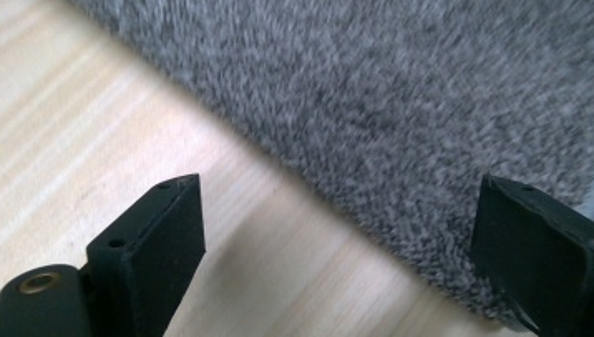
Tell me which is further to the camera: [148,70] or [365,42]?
[148,70]

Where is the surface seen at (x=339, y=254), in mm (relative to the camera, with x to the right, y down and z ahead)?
(13, 26, 109)

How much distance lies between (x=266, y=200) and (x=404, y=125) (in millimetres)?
48

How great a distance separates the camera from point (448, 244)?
0.296ft

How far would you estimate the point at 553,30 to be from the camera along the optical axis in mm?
105

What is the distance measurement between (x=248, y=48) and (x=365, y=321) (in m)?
0.094

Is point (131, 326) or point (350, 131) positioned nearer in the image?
point (131, 326)

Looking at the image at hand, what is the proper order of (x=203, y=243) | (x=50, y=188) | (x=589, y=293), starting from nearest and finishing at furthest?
(x=589, y=293)
(x=203, y=243)
(x=50, y=188)

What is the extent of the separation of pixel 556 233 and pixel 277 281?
7.2 centimetres

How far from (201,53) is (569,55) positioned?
114 mm

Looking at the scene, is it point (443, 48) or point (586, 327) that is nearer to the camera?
point (586, 327)

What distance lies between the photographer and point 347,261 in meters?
0.108

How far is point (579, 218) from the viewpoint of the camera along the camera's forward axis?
6.6 centimetres

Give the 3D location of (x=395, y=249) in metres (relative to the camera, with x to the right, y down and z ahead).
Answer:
(0.027, 0.022, 0.096)

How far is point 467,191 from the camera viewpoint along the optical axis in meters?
0.092

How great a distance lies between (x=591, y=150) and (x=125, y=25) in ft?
0.492

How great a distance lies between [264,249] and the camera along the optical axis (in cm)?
11.1

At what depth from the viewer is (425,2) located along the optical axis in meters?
0.109

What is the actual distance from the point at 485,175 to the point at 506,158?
1.4 cm

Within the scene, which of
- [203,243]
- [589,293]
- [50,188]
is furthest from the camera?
[50,188]

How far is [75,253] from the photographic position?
4.42 inches

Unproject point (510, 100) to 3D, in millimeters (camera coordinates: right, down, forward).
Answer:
(59, -19, 98)

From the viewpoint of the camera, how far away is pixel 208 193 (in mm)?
117
